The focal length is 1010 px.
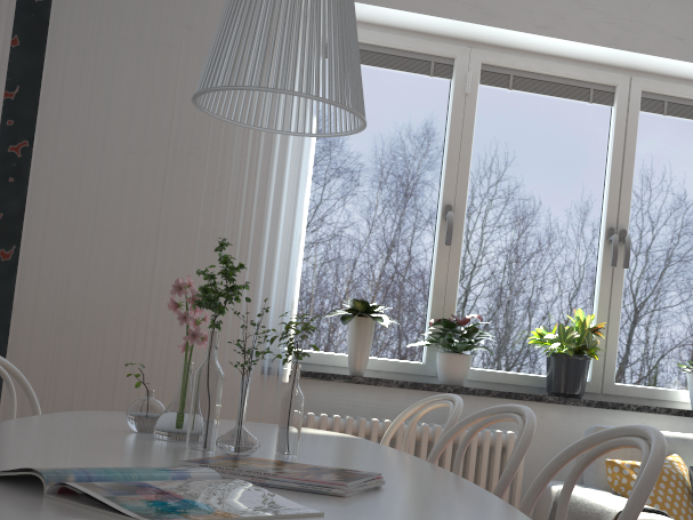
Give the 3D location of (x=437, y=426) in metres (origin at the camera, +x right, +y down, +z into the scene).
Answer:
(0.35, 0.64, 3.86)

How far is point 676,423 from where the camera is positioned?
4.21 m

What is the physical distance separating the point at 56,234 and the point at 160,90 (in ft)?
2.21

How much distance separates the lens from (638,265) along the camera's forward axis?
4527 mm

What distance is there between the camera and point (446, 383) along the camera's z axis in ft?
13.6

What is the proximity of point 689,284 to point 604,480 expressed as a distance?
1.22 meters

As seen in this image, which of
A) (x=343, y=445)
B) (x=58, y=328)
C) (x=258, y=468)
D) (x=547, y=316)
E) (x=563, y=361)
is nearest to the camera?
(x=258, y=468)

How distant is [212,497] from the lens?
1241mm

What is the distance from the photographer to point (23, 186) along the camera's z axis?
13.1 ft

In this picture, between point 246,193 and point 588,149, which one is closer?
point 246,193

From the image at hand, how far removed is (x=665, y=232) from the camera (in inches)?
179

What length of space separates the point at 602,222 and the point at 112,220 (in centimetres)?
211

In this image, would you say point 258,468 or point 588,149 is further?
point 588,149

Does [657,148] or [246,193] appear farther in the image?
[657,148]

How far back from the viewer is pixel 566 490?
1.59 metres

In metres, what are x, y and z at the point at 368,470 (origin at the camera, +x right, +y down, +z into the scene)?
(0.04, 0.40, 1.90)

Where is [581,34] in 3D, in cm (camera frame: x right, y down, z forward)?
(101, -96, 432)

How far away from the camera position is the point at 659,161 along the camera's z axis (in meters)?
4.58

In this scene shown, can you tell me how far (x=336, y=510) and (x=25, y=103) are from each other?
3.10 metres

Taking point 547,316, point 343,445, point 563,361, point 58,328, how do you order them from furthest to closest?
point 547,316, point 563,361, point 58,328, point 343,445

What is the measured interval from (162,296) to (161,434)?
1.84 m

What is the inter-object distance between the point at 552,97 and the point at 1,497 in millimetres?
3754

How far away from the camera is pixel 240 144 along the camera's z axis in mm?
4006
